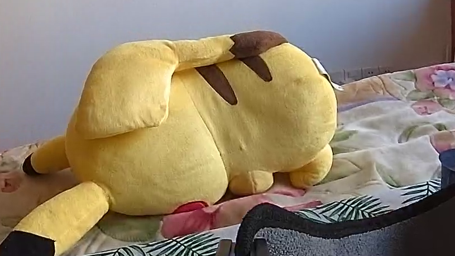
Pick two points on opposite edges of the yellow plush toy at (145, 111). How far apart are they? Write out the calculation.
Real size: about 22.3 cm
Edge pixels: (126, 43), (173, 211)
Apparent size = sqrt((173 - 126)^2 + (211 - 43)^2) = 174 px
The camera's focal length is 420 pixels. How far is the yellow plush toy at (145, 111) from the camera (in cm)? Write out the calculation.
Depth = focal length * real size / apparent size = 420 * 22.3 / 174 = 53.8 cm
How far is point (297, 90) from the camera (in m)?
0.54
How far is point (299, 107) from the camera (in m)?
0.55
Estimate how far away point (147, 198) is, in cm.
49.7
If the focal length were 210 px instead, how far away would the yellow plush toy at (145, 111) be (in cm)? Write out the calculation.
Depth = focal length * real size / apparent size = 210 * 22.3 / 174 = 26.9 cm
